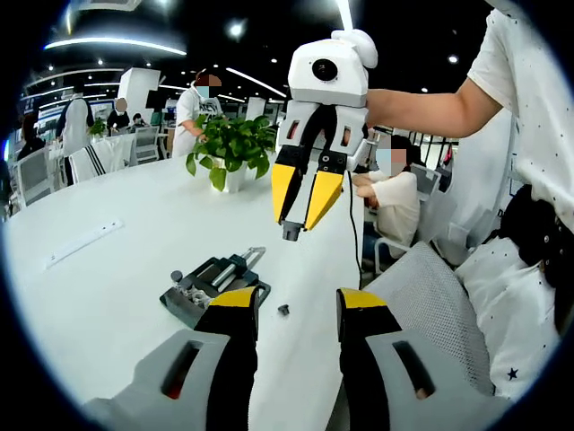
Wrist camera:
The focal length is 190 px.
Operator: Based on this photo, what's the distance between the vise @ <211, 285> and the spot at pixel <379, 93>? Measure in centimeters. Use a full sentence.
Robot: The real-world distance between the vise @ <211, 285> and the spot at pixel <379, 93> is approximately 37.4 centimeters.
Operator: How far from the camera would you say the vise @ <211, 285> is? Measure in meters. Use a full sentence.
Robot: The camera sees the vise @ <211, 285> at a depth of 0.246 meters.
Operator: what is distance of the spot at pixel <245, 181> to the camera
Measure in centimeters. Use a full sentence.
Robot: Looking through the camera, the spot at pixel <245, 181> is about 87.1 centimeters away.
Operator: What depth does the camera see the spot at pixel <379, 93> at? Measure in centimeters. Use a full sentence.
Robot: The distance between the lens and the spot at pixel <379, 93> is 21.5 centimeters.
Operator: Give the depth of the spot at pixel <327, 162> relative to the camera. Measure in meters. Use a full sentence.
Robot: Looking through the camera, the spot at pixel <327, 162> is about 0.152 meters away.
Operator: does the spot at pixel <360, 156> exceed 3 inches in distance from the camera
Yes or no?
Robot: Yes
